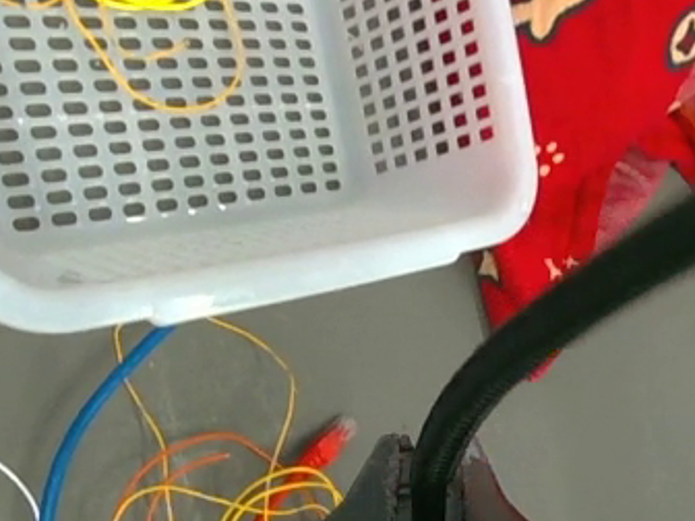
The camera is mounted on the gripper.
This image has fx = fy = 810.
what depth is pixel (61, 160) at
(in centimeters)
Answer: It's about 37.3 cm away.
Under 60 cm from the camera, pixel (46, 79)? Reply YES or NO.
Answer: YES.
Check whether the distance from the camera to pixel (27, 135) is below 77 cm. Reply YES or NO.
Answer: YES.
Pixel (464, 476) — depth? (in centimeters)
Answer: Depth: 11.4 cm.
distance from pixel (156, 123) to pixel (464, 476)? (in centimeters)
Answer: I'd say 32.0 cm.
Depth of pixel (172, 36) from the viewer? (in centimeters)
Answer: About 40.9 cm.
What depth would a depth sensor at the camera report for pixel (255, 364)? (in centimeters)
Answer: Roughly 41.4 cm.
